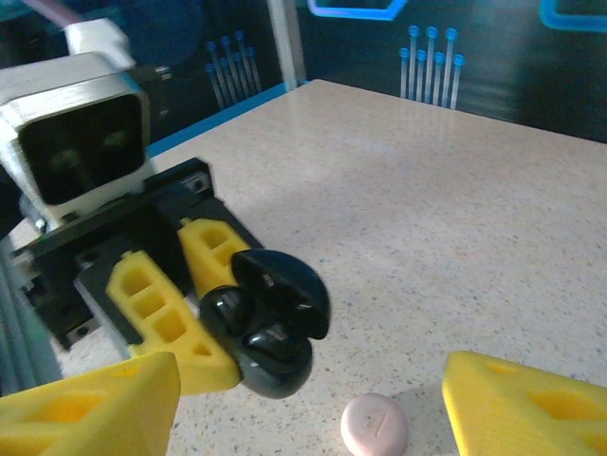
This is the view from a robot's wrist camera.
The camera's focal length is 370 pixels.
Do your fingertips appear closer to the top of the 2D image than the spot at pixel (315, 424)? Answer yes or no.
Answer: yes
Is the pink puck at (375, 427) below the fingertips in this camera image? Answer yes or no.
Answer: yes
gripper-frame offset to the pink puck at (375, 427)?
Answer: 4.9 centimeters to the right, 17.5 centimeters down, 11.0 centimeters forward
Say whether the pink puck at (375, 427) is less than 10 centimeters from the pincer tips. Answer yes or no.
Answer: no
